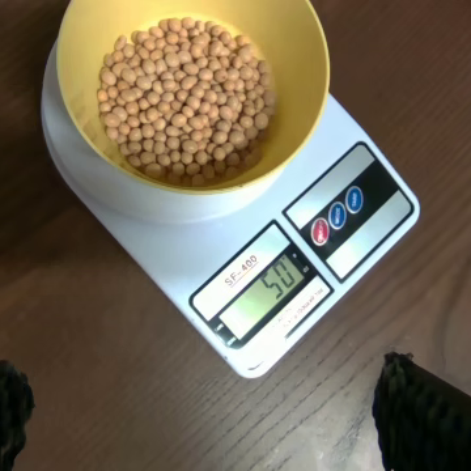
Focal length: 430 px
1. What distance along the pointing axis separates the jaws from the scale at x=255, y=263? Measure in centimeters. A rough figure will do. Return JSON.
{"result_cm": 14}
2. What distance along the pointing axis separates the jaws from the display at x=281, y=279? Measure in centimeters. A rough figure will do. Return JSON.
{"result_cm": 14}
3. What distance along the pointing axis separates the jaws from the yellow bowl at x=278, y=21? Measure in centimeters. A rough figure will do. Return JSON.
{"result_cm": 16}
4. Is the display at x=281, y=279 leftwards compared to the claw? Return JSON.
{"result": false}
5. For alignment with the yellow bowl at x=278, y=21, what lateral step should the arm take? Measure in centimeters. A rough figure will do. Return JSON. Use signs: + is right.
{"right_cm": 4}
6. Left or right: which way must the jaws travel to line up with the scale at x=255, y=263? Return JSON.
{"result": "right"}
